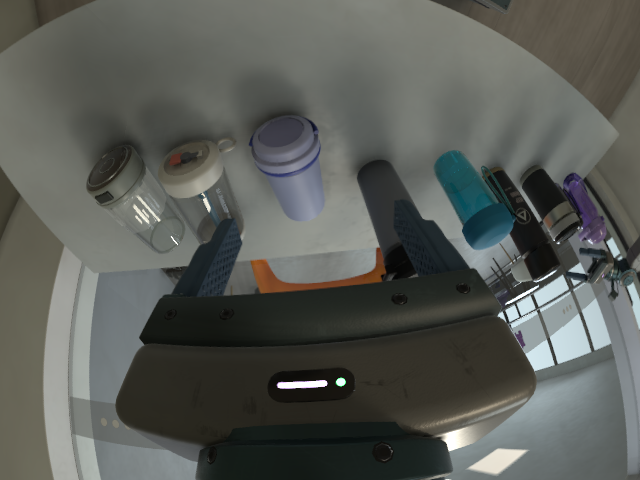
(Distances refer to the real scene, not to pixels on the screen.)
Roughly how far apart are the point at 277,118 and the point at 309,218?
0.461 ft

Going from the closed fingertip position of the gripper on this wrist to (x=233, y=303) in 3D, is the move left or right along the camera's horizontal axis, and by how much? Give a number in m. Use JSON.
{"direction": "left", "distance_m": 0.024}

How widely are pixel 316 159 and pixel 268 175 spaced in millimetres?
55

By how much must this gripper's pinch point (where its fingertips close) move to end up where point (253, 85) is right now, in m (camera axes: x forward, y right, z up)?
(0.071, -0.067, 0.150)

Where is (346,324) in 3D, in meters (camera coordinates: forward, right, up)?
(0.065, 0.007, -0.022)

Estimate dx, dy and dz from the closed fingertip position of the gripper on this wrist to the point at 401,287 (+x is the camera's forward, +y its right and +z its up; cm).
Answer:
(-8.9, 2.7, -2.5)

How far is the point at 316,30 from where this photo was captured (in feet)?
0.640

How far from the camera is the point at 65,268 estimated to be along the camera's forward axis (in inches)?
16.10

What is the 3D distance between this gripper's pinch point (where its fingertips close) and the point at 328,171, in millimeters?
223

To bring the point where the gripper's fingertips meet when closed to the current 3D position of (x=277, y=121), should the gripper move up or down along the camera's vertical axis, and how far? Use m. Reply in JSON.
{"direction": "up", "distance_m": 0.117}

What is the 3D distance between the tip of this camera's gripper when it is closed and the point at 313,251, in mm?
396

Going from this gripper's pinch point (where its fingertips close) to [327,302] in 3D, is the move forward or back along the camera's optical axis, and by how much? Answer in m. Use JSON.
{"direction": "back", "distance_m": 0.091}

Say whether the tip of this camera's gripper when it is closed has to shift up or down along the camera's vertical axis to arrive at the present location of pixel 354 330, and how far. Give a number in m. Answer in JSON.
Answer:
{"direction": "down", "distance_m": 0.034}

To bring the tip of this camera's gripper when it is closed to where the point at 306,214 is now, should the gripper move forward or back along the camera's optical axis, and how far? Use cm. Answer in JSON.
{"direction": "forward", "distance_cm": 17.8}

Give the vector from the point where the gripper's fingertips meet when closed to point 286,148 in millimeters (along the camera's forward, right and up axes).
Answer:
(76, -29, 77)

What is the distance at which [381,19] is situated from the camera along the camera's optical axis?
19.0cm

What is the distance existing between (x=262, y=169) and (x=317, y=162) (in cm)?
6.2

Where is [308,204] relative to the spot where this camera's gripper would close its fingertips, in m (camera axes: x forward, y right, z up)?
(0.160, -0.011, 0.033)

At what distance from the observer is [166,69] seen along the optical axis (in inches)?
7.47

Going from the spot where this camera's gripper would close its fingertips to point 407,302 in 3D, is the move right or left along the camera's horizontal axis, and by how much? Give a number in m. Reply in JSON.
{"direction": "right", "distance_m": 0.027}
